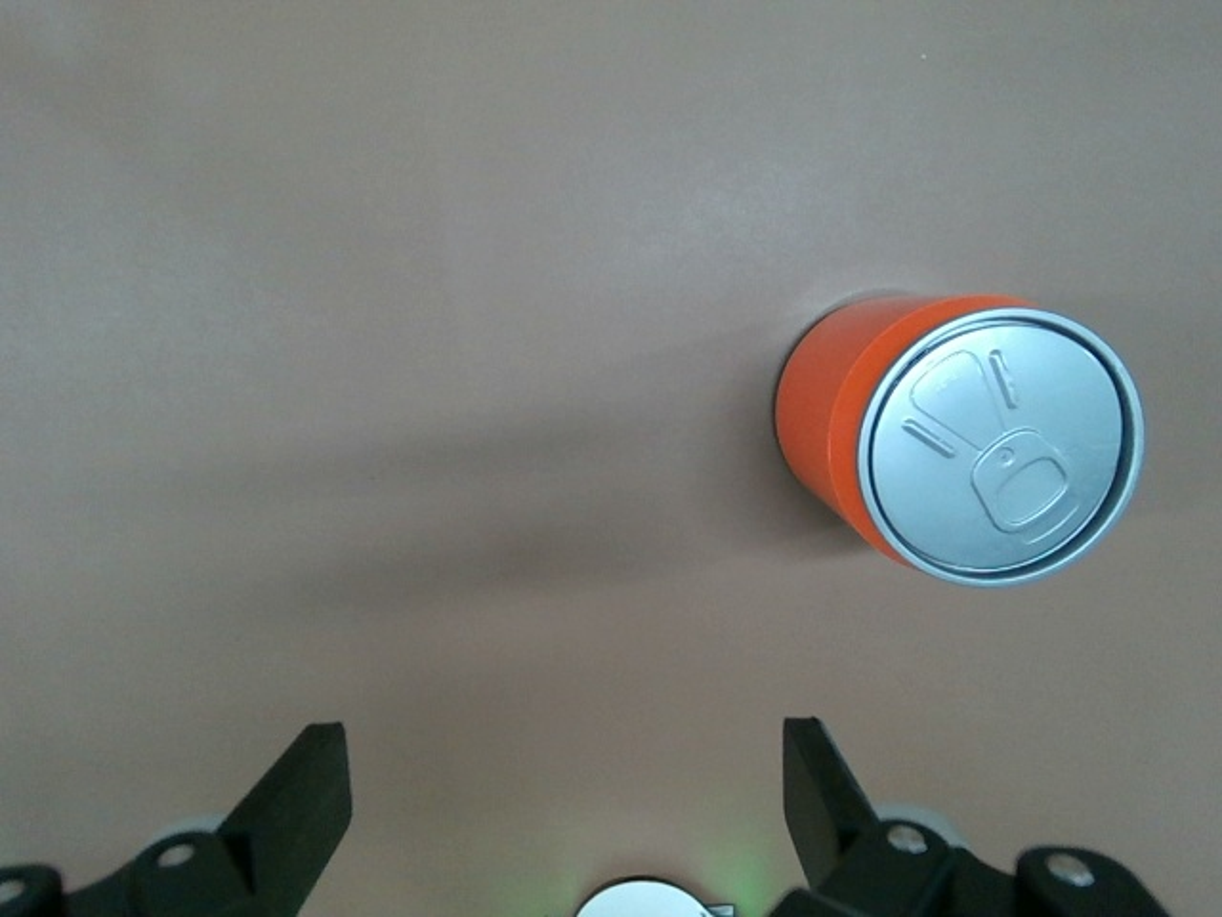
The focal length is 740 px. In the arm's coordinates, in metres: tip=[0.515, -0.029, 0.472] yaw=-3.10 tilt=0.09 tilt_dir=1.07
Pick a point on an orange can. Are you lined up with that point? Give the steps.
Orange can: at (963, 434)
Spot straight below the gripper: (621, 427)
Error right in the picture: about 0.206 m
Error up in the picture: about 0.019 m
Picture right, in the arm's axes = (cos(yaw), sin(yaw)) = (cos(-3.10), sin(-3.10)) = (-0.999, -0.042)
Picture up, in the arm's axes = (-sin(yaw), cos(yaw)) = (0.042, -0.999)
Move = error right * picture right + error up * picture up = 0.206 * (-0.999, -0.042) + 0.019 * (0.042, -0.999) = (-0.205, -0.028) m
Target = tip + move = (0.515, -0.029) + (-0.205, -0.028) = (0.310, -0.057) m
Length of the move = sqrt((-0.205)^2 + (-0.028)^2) = 0.207 m
Lined up (within 0.02 m)? 0.207 >= 0.02, so no
